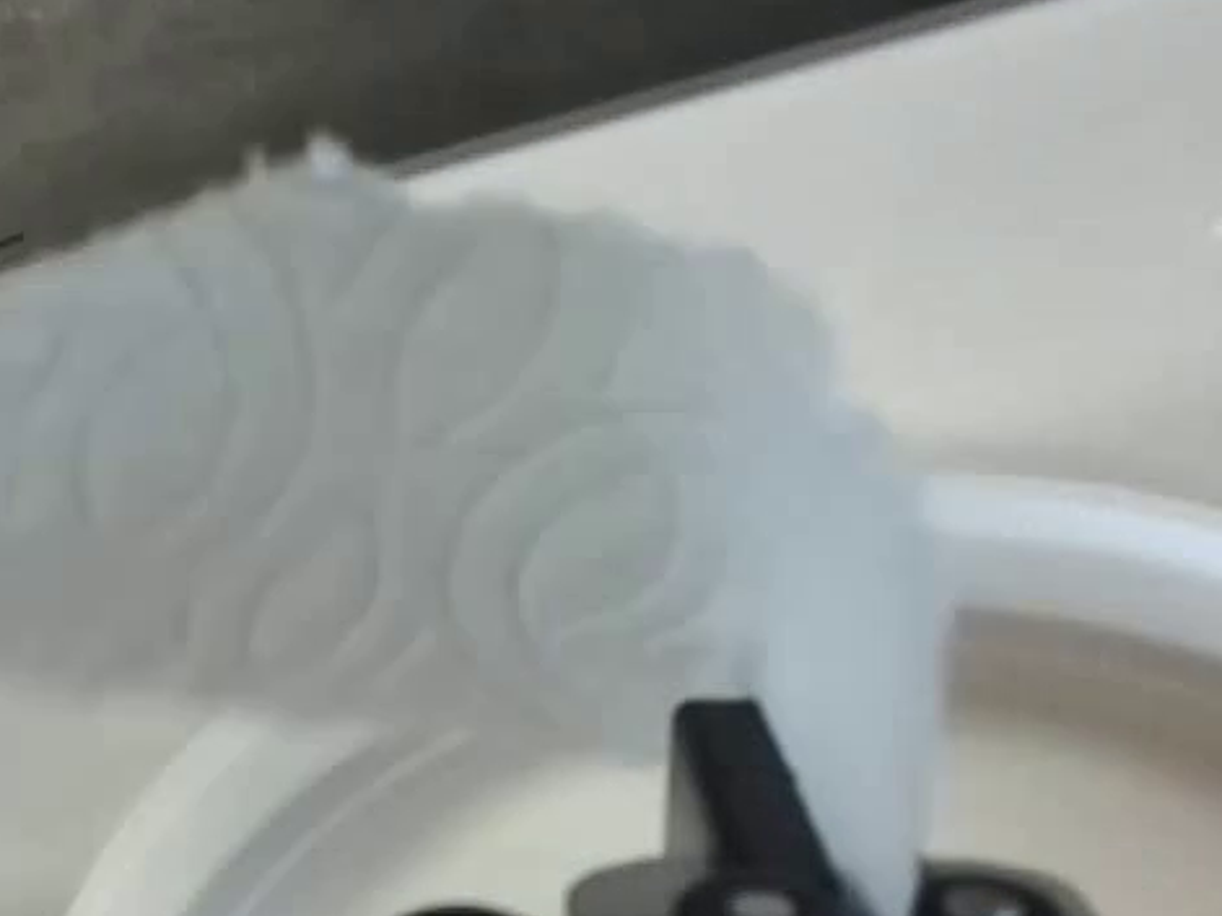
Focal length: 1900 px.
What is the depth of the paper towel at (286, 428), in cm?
23.5
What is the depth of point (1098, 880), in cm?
22.2
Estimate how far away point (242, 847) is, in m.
0.230
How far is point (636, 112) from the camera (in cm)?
21.1
